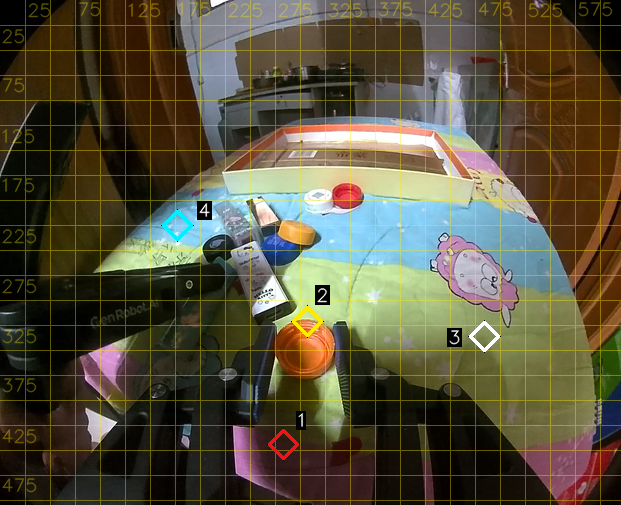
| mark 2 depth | 12.5 cm |
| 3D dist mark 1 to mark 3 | 13.5 cm |
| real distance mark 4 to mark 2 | 22.2 cm |
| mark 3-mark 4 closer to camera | Mark 3 |
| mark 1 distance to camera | 9.5 cm |
